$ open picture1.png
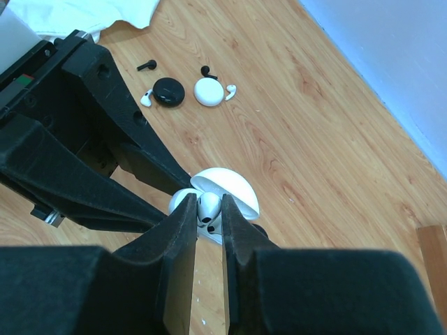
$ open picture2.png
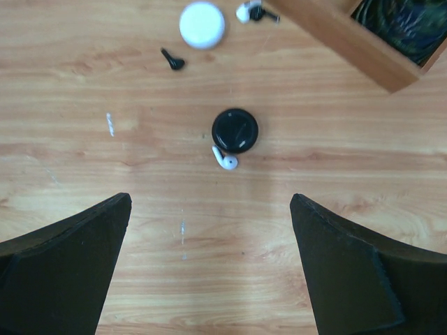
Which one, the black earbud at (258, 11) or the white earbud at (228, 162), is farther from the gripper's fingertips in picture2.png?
the black earbud

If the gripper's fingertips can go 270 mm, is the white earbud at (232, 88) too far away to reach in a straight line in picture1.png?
yep

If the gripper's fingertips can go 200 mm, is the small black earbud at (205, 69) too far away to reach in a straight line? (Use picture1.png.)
yep

